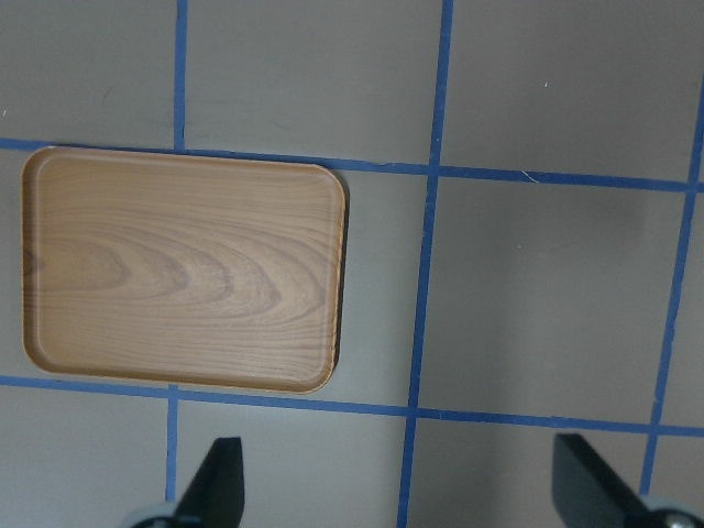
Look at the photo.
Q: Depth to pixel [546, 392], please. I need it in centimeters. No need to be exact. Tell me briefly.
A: The camera sees pixel [546, 392] at a depth of 51 cm.
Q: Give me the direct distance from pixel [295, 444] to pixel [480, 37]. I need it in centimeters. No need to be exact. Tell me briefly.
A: The straight-line distance between pixel [295, 444] and pixel [480, 37] is 43 cm.
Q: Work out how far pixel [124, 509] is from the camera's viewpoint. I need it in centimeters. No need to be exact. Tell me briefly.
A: In camera coordinates, pixel [124, 509] has a depth of 54 cm.
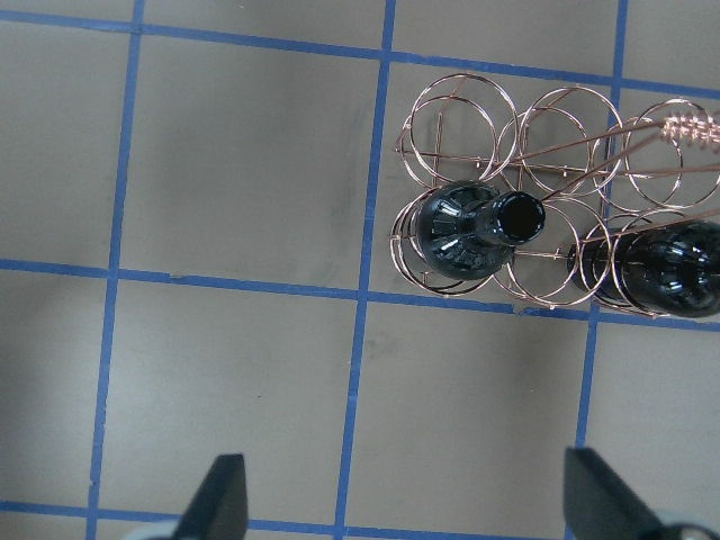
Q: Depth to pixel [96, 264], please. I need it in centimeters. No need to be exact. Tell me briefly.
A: The camera sees pixel [96, 264] at a depth of 51 cm.
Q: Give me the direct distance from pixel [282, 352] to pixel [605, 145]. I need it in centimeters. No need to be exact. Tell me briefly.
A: The straight-line distance between pixel [282, 352] and pixel [605, 145] is 39 cm.
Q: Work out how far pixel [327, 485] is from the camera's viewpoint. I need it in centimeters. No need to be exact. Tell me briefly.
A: In camera coordinates, pixel [327, 485] has a depth of 53 cm.
